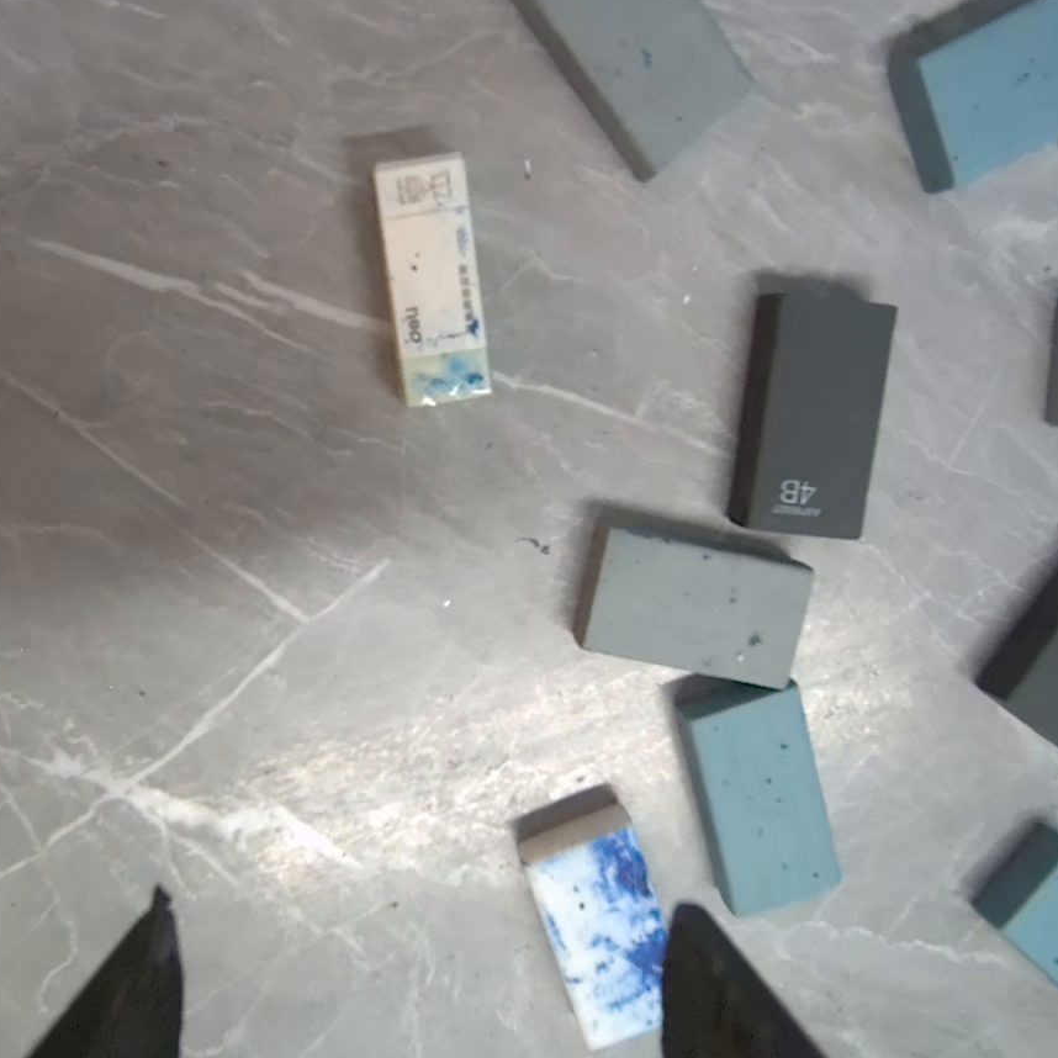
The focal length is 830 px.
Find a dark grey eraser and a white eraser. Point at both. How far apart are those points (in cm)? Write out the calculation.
Dark grey eraser: pixel (820, 334), depth ≈ 16.3 cm
White eraser: pixel (426, 196), depth ≈ 15.2 cm
Difference in the image plane ≈ 8.0 cm
Depth difference = 16.3 - 15.2 = 1.1 cm
Straight-line distance = √(difference in the image plane² + depth difference²) = √(8.0² + 1.1²) = 8.1 cm
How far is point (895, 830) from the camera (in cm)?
19.0
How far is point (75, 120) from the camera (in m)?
0.157
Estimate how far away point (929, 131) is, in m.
0.161
